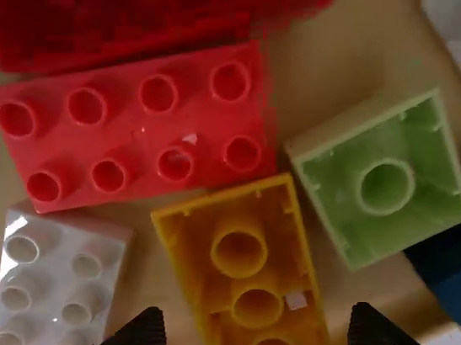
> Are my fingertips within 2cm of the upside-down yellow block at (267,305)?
Yes.
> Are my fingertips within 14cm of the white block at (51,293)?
Yes.
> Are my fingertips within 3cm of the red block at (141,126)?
No.
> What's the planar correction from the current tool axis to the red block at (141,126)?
Left: 2.8cm, up: 5.5cm.
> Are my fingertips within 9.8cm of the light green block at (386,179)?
Yes.
